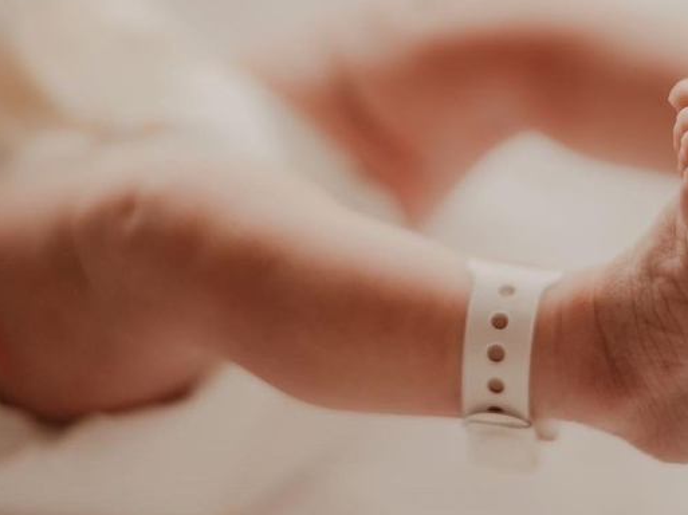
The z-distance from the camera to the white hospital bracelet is 37.8 cm.
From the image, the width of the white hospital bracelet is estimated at 1.3 cm.
